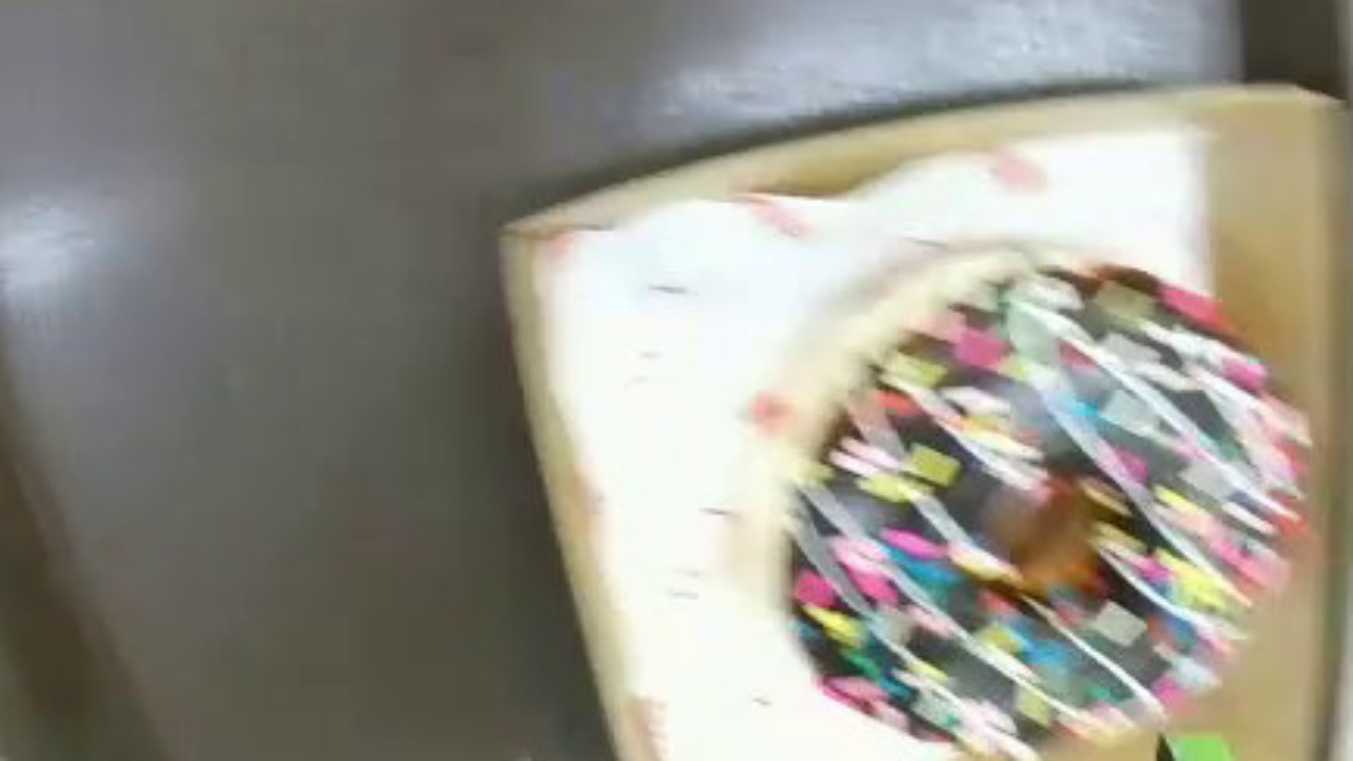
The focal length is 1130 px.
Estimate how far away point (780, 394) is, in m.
0.180
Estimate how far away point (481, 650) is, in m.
0.217
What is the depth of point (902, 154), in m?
0.177
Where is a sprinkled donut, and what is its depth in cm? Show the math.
Pixel: (1045, 494)
Opposite edges: (976, 748), (1113, 268)
Size in the image = sqrt((1113 - 976)^2 + (748 - 268)^2) = 499 px
Real size: about 8.7 cm
Distance from the camera = focal length * real size / size in the image = 1130 * 8.7 / 499 = 19.7 cm
